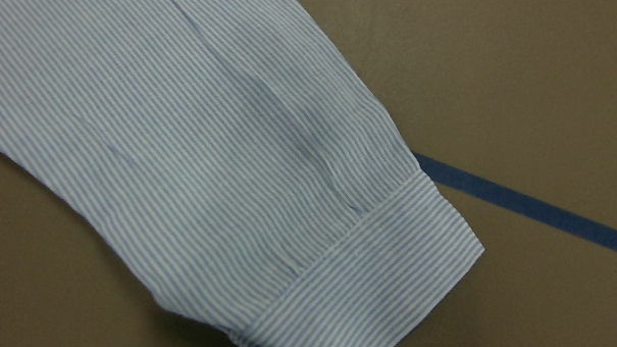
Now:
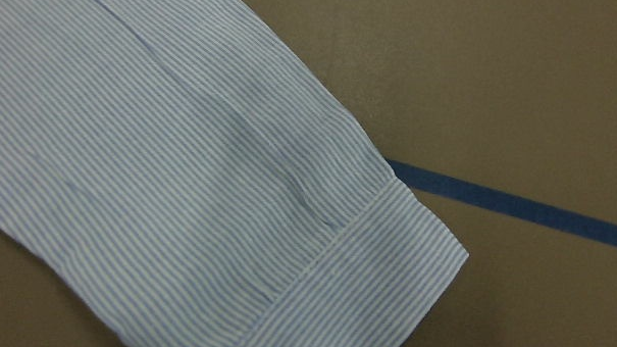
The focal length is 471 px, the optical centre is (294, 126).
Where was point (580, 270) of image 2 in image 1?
[588, 274]
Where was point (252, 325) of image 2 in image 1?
[279, 295]
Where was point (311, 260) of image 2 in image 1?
[336, 240]
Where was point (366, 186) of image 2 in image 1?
[392, 175]
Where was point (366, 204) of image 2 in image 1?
[391, 193]
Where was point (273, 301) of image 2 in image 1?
[299, 275]
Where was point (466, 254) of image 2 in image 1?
[482, 249]
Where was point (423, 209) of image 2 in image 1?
[445, 203]
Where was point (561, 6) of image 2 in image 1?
[592, 20]
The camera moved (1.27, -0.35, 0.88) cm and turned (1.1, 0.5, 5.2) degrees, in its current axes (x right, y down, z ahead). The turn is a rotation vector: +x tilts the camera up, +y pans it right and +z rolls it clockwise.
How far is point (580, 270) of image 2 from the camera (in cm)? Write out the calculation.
Match in image 1: (588, 274)
Lens distortion: small
With the camera's turn undone = (588, 274) rotated by (-1.1, -0.5, -5.2) degrees = (597, 256)
Disparity in x = 597 - 580 = 17 px
Pixels from centre = 597 - 294 = 303 px
Depth = (focal length * move right - pixels from centre * move ahead) / disparity = (471 * 1.27 - 303 * 0.88) / 17 = (598.17 - 266.64) / 17 = 331.53 / 17 = 19.5 cm
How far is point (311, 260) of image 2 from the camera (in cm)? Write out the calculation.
Match in image 1: (336, 240)
Lens distortion: small
With the camera's turn undone = (336, 240) rotated by (-1.1, -0.5, -5.2) degrees = (343, 245)
Disparity in x = 343 - 311 = 32 px
Pixels from centre = 343 - 294 = 49 px
Depth = (focal length * move right - pixels from centre * move ahead) / disparity = (471 * 1.27 - 49 * 0.88) / 32 = (598.17 - 43.12) / 32 = 555.05 / 32 = 17.3 cm
